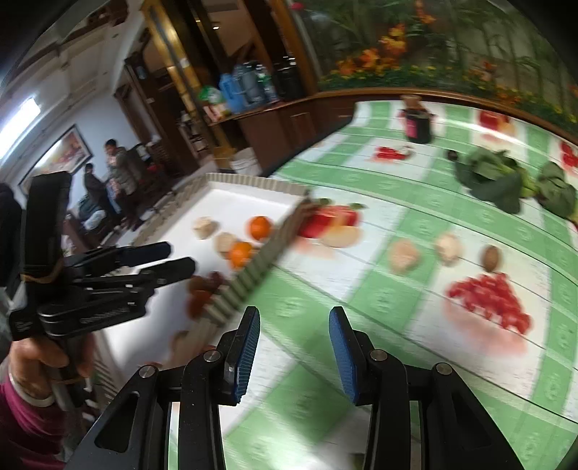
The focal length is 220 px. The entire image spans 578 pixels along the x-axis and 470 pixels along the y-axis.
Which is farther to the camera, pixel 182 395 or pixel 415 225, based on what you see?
pixel 415 225

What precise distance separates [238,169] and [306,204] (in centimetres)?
178.2

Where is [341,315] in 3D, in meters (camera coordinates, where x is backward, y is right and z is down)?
(-0.112, 0.027, 0.030)

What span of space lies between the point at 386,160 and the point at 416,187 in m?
0.09

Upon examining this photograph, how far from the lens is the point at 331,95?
1.03 m

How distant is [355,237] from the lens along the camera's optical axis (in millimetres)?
228

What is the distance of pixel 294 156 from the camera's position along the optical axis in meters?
0.41

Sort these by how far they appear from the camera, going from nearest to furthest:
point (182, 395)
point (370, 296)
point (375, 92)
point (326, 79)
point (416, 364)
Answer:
point (182, 395)
point (416, 364)
point (370, 296)
point (375, 92)
point (326, 79)

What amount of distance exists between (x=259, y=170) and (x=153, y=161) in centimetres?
212.5

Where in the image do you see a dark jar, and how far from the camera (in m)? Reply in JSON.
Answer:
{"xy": [418, 125], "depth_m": 0.300}

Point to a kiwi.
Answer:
(491,257)

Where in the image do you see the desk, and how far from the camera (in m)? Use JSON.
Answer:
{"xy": [361, 297], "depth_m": 0.182}

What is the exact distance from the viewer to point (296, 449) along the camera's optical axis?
0.11 m

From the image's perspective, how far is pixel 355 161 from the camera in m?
0.34

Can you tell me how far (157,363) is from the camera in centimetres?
18.7

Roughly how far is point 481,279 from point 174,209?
429 mm

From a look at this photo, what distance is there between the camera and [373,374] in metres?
0.07

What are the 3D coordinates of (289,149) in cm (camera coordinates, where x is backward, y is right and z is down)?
(-138.5, -0.5, -72.9)

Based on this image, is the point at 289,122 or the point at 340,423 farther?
the point at 289,122

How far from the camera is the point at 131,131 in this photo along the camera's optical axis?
10.446 ft
